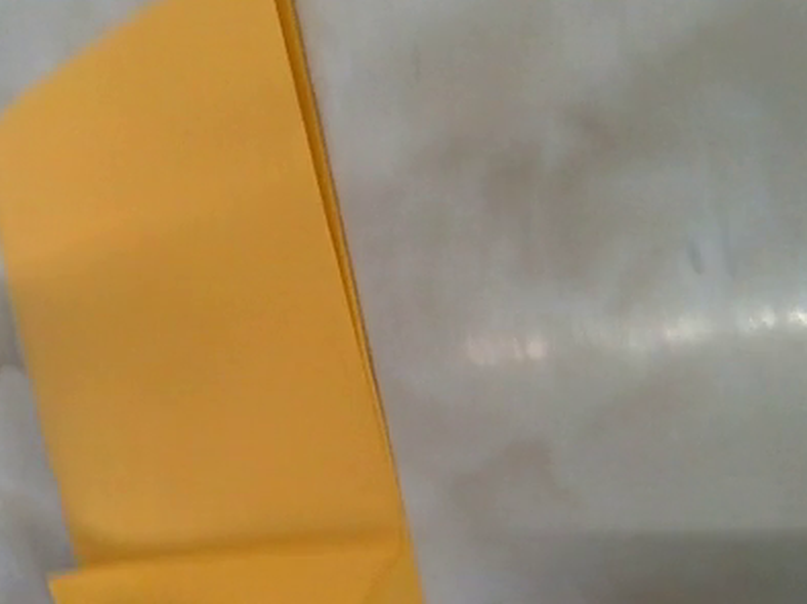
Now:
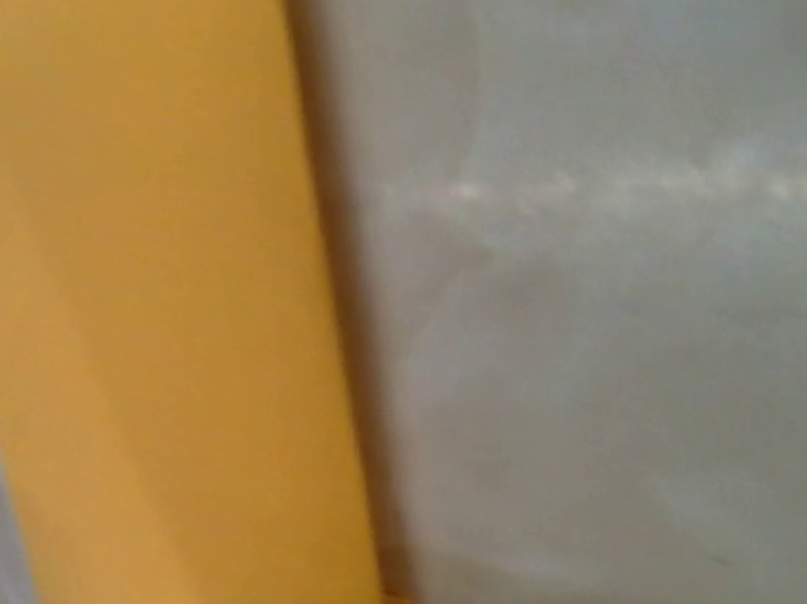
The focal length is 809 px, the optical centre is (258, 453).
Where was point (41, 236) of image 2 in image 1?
[70, 324]
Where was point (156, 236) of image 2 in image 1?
[143, 307]
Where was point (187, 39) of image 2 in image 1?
[154, 197]
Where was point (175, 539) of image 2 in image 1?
[165, 499]
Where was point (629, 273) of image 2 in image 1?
[367, 273]
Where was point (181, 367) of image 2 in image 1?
[162, 382]
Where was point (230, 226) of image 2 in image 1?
[184, 291]
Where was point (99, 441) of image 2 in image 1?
[112, 450]
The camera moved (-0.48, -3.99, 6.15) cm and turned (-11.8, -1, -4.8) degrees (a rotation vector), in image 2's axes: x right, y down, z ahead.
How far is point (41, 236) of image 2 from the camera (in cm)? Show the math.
Match in image 1: (70, 324)
Lens distortion: small
Without the rotation = (70, 324) rotated by (11.8, 1, 4.8) degrees = (94, 130)
Parallax in y = 130 - 236 = -106 px
Pixels from centre = 130 - 453 = -323 px
Depth = (focal length · move down - pixels from centre · move ahead) / parallax = (809 · (-3.99) - (-323) · 6.15) / (-106) = (-3227.91 - (-1986.45)) / (-106) = -1241.46 / (-106) = 11.7 cm
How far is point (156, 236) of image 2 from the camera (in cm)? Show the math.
Match in image 1: (143, 307)
Lens distortion: small
Without the rotation = (143, 307) rotated by (11.8, 1, 4.8) degrees = (171, 117)
Parallax in y = 117 - 236 = -119 px
Pixels from centre = 117 - 453 = -336 px
Depth = (focal length · move down - pixels from centre · move ahead) / parallax = (809 · (-3.99) - (-336) · 6.15) / (-119) = (-3227.91 - (-2066.4)) / (-119) = -1161.51 / (-119) = 9.8 cm
